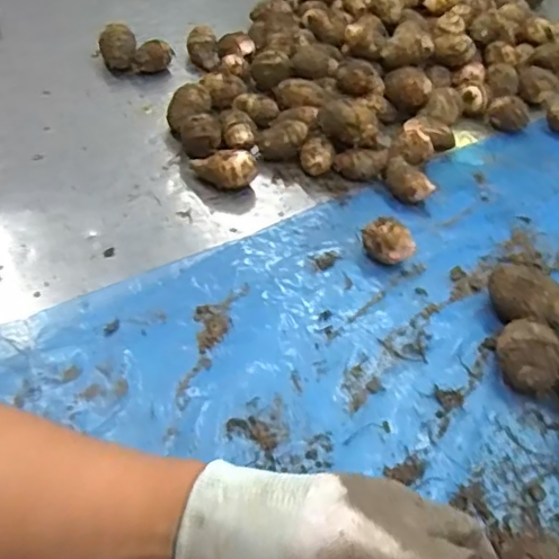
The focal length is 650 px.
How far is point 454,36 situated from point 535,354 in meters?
0.383

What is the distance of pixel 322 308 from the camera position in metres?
0.508

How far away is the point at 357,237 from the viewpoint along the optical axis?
55.2cm

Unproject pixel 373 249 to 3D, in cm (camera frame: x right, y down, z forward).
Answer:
(7.5, -2.6, 52.2)

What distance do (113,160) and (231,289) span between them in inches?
7.51

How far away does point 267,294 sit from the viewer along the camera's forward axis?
509mm

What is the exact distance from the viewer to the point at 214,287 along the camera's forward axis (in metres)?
0.508

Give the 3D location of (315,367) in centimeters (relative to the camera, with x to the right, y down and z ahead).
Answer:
(2.5, 6.0, 47.6)

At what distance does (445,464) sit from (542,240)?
0.240 metres

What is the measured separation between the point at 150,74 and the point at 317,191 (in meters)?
0.244

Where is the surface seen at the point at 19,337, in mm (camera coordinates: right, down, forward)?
(-178, 38, 453)

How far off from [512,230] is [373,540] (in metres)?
0.368

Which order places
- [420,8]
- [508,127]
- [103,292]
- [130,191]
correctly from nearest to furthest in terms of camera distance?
[103,292] < [130,191] < [508,127] < [420,8]

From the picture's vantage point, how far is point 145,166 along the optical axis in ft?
1.959

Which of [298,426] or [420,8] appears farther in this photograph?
[420,8]

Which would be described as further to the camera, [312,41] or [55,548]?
[312,41]

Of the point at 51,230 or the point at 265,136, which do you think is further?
the point at 265,136

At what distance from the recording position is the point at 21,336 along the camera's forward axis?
45.4cm

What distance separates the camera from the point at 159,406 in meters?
0.441

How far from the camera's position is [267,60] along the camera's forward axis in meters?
0.667

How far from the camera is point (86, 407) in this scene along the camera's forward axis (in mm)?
436

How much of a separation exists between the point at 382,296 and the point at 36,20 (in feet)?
1.831

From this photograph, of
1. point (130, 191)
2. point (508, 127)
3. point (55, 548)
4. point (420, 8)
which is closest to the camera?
point (55, 548)
